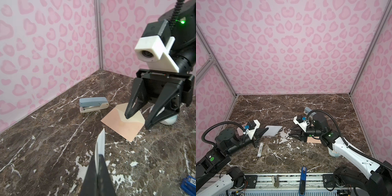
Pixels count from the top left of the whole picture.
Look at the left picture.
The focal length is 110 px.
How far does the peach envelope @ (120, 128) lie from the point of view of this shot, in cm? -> The peach envelope @ (120, 128) lies at roughly 47.3cm from the camera.
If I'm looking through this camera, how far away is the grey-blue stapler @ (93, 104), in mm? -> The depth of the grey-blue stapler @ (93, 104) is 547mm.
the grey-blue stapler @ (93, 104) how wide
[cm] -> Side to side, the width of the grey-blue stapler @ (93, 104) is about 6.8cm.
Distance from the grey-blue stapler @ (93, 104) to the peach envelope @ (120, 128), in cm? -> The peach envelope @ (120, 128) and the grey-blue stapler @ (93, 104) sit about 16.9cm from each other.
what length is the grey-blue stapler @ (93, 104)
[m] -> The span of the grey-blue stapler @ (93, 104) along its longest direction is 0.148m.
